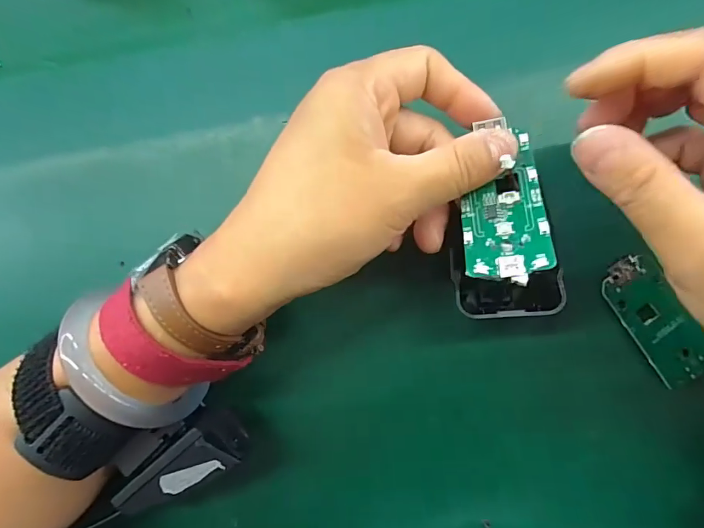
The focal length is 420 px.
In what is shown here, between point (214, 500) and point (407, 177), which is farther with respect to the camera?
point (214, 500)

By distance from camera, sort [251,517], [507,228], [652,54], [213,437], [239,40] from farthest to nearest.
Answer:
[239,40] > [251,517] > [213,437] > [507,228] > [652,54]

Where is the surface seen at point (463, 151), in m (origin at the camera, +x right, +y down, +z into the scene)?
(0.041, -0.041, 0.155)

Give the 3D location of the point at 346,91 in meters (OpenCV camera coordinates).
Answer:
(-0.002, -0.061, 0.149)

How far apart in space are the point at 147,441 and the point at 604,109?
9.17 inches

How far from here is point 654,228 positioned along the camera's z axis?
0.458 ft

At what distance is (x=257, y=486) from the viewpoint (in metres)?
0.235

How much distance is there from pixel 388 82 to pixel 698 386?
0.198 meters

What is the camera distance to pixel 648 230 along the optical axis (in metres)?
0.141

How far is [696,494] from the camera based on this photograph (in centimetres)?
19.7

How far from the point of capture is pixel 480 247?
0.545 ft

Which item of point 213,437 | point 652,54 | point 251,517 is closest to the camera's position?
point 652,54

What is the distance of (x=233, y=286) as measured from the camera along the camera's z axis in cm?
14.3

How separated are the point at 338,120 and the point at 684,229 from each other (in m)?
0.117

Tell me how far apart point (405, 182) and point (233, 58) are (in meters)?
0.186

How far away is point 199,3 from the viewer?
0.805 feet

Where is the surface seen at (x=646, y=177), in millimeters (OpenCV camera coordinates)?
(97, -28, 139)

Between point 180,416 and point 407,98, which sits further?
point 180,416

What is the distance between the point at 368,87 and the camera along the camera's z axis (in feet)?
0.498

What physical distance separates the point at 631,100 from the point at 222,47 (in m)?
0.225

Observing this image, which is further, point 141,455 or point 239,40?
point 239,40

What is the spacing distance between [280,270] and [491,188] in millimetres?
91

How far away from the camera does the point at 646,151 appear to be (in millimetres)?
139
